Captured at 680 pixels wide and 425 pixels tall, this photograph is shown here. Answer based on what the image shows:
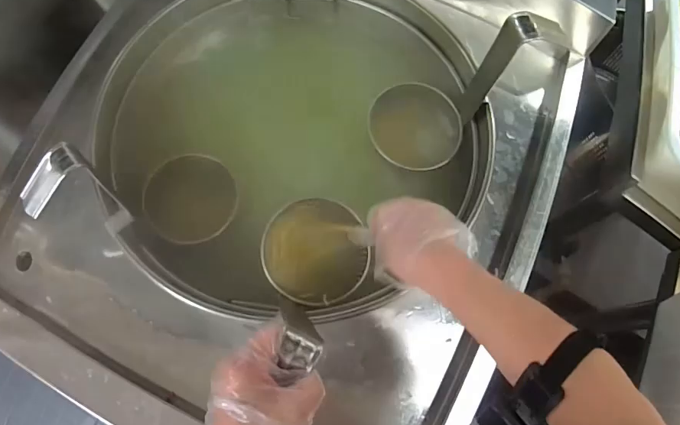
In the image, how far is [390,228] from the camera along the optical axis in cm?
42.8

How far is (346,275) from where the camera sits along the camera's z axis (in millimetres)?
586

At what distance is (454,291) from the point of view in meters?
0.37

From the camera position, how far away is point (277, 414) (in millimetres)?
291

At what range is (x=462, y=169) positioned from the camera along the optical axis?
60.7 cm

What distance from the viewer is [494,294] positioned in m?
0.34

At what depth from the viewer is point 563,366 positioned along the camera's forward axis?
0.29 meters

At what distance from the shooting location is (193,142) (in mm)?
637
